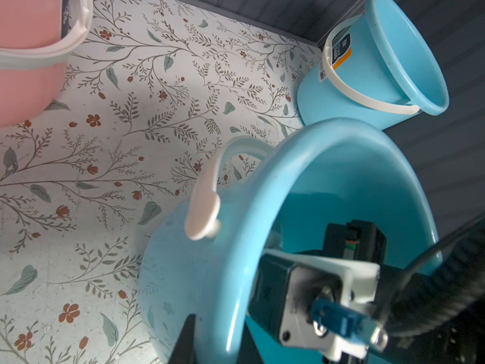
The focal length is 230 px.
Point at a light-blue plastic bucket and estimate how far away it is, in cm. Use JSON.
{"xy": [380, 70], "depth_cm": 34.3}
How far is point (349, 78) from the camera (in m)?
0.381
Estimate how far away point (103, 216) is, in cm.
25.5
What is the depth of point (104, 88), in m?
0.298
